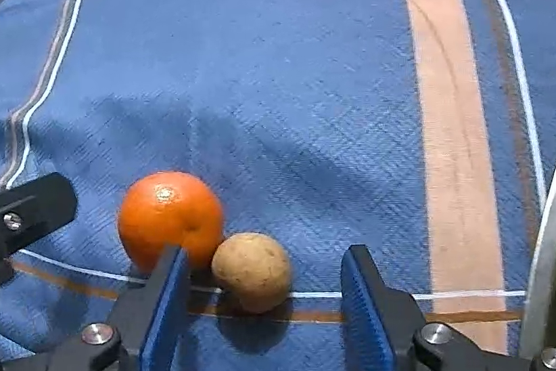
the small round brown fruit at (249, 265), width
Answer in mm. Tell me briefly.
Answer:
Something like 27mm.
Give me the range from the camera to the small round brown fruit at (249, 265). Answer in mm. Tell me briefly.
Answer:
Estimated at 124mm.
